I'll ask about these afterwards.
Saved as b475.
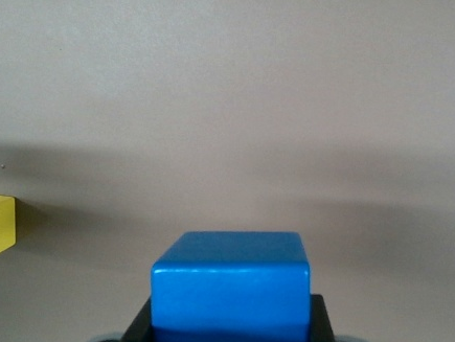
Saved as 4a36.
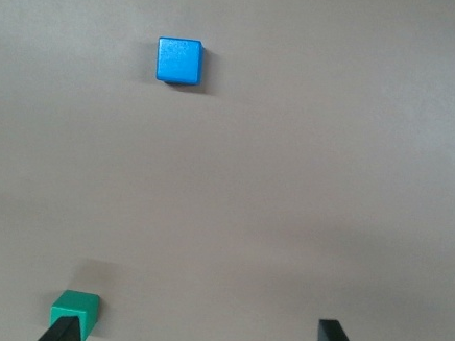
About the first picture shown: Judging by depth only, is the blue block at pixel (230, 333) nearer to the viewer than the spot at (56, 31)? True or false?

true

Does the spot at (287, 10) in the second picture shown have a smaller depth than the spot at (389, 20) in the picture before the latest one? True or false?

false

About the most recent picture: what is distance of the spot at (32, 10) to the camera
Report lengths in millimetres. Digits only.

525

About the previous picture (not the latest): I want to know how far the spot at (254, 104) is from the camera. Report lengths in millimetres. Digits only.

372

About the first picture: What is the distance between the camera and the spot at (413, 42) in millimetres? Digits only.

341

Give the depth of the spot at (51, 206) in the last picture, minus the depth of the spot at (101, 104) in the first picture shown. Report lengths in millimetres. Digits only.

173

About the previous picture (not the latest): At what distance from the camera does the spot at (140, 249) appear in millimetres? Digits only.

416

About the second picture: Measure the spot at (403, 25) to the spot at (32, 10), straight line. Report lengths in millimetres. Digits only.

478

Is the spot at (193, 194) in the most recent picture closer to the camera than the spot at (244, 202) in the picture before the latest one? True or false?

false

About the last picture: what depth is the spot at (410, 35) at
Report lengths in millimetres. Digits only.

522

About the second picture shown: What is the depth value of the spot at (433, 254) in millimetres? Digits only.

568

